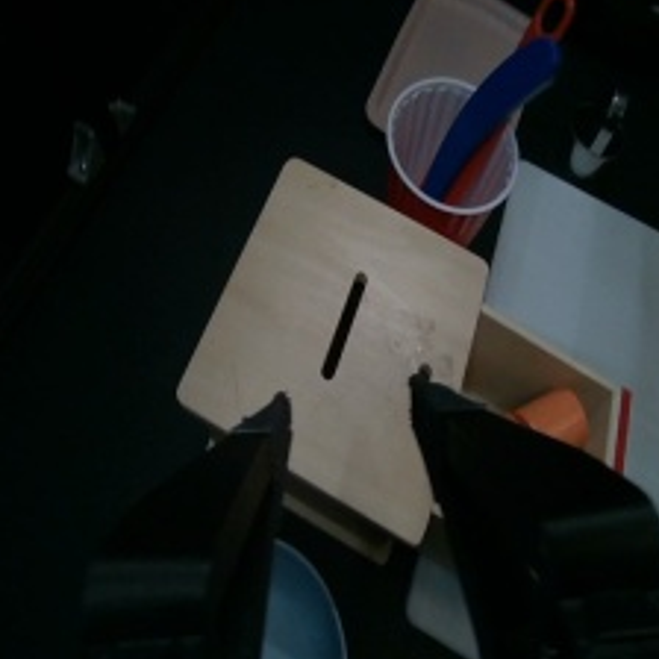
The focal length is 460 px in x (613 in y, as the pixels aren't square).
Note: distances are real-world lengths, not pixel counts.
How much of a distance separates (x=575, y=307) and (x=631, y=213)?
12.0cm

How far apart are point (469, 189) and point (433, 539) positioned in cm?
20.8

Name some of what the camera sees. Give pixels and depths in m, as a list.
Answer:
- wooden box [342,336]: 0.278 m

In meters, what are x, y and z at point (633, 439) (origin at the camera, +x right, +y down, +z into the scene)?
(0.260, 0.071, 0.382)

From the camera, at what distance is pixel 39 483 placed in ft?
1.12

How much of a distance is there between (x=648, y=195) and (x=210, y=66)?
0.47 metres

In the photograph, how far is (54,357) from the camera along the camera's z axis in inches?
14.73

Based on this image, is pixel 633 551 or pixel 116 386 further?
pixel 116 386

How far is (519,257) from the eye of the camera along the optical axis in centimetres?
43.5

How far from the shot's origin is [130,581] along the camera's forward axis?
0.229 feet

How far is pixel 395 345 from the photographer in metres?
0.28

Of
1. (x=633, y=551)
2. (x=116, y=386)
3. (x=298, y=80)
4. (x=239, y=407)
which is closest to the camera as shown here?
(x=633, y=551)

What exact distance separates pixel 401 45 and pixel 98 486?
1.480ft

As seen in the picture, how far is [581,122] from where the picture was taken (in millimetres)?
470

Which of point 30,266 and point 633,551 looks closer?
point 633,551

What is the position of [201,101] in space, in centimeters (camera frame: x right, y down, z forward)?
(-13.0, -17.3, 47.0)

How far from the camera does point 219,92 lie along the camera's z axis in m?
0.48

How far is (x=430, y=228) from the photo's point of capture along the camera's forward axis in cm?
33.2
